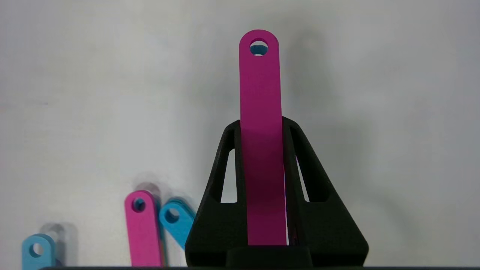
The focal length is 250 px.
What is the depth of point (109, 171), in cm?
16.8
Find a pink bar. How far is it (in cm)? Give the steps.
Position in the image: (142, 220)
Opposite edges: (127, 231), (158, 227)
Size in the image = √((158 − 127)² + (231 − 227)²) = 31 px
Physical size ≈ 2.0 cm
Distance = focal length × physical size / size in the image = 250 × 2.0 / 31 = 16.1 cm
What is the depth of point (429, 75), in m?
0.157
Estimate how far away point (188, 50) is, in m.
0.166
